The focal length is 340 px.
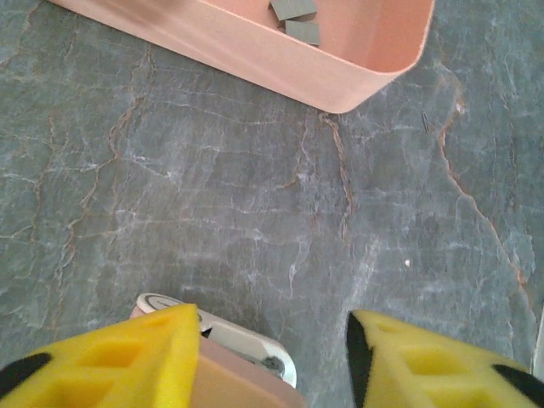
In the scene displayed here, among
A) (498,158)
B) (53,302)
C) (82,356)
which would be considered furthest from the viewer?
(498,158)

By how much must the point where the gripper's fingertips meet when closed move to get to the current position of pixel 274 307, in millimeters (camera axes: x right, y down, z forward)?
(2, 8, 47)

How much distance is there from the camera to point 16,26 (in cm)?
14.6

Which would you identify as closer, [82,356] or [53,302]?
[82,356]

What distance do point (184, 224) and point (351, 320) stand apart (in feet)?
0.263

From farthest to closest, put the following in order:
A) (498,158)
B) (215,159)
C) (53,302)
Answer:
(498,158), (215,159), (53,302)

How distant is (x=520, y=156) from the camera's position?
7.40 inches

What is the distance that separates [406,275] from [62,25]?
0.642 feet

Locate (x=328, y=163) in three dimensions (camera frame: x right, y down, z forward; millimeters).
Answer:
(29, -20, 162)

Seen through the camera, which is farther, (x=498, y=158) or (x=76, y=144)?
(x=498, y=158)

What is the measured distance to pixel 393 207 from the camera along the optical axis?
0.163 meters

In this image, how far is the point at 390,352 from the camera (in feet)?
0.219

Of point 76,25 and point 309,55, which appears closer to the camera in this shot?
point 309,55

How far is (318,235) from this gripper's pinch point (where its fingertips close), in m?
0.065

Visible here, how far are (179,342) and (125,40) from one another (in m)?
0.140

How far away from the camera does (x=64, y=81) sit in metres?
0.144

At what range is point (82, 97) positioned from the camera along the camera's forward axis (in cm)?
14.4

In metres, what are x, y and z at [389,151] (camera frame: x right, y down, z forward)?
(0.062, -0.027, 0.170)

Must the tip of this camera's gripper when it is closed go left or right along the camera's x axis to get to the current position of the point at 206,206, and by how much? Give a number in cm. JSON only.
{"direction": "left", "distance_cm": 2.8}

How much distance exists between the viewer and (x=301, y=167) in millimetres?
158

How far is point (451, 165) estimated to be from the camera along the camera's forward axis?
177mm

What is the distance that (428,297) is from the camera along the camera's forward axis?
0.156 m

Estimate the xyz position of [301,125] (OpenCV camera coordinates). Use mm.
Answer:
(16, -39, 163)

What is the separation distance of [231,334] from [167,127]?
0.092 m

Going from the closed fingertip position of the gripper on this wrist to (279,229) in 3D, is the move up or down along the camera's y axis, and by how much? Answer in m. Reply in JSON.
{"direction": "up", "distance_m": 0.024}

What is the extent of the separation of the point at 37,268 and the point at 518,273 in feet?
0.722

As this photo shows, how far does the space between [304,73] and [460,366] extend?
11.6cm
